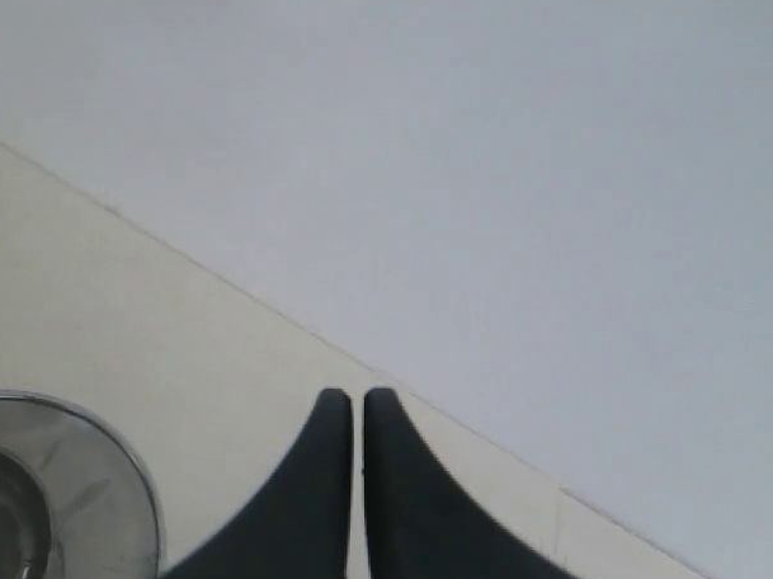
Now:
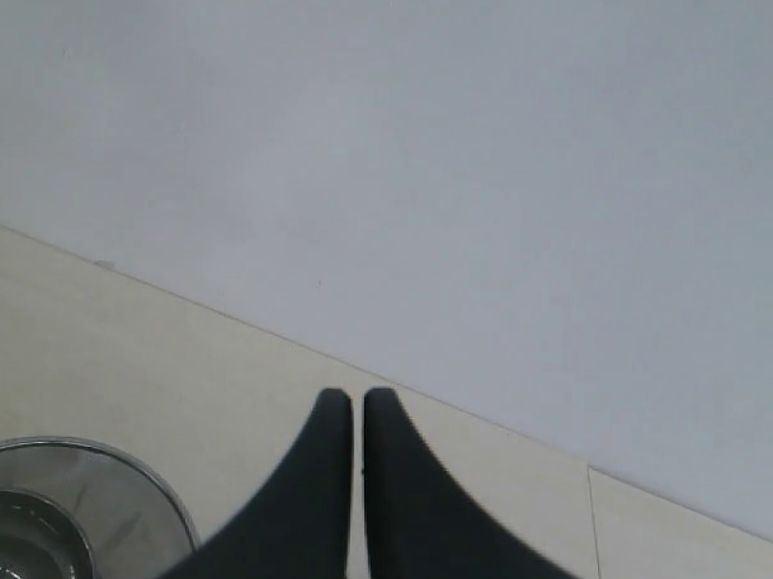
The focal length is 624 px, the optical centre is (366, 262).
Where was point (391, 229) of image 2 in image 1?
[408, 229]
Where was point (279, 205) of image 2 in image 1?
[297, 185]
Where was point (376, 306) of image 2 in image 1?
[378, 301]
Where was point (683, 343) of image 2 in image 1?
[682, 392]
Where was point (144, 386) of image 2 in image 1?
[129, 346]
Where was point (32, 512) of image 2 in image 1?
out of view
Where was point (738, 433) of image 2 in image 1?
[716, 485]
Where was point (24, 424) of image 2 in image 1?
[2, 369]
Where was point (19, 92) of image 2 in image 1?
[42, 21]
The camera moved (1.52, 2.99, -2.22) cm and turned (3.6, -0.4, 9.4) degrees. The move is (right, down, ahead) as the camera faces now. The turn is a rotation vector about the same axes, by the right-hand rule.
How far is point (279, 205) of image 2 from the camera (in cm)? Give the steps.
In image 1: (297, 185)
Lens distortion: small
With the camera's turn undone = (297, 185) rotated by (-3.6, 0.4, -9.4) degrees = (293, 236)
Parallax in y = 236 - 205 = 31 px
Pixels from centre = 236 - 262 = -26 px
Depth = (focal length · move down - pixels from centre · move ahead) / parallax = (624 · 2.99 - (-26) · (-2.22)) / 31 = (1865.76 - 57.72) / 31 = 1808.04 / 31 = 58.3 cm
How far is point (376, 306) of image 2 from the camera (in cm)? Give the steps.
In image 1: (378, 301)
Lens distortion: small
With the camera's turn undone = (378, 301) rotated by (-3.6, 0.4, -9.4) degrees = (392, 338)
Parallax in y = 338 - 306 = 32 px
Pixels from centre = 338 - 262 = 76 px
Depth = (focal length · move down - pixels from centre · move ahead) / parallax = (624 · 2.99 - 76 · (-2.22)) / 32 = (1865.76 - (-168.72)) / 32 = 2034.48 / 32 = 63.6 cm
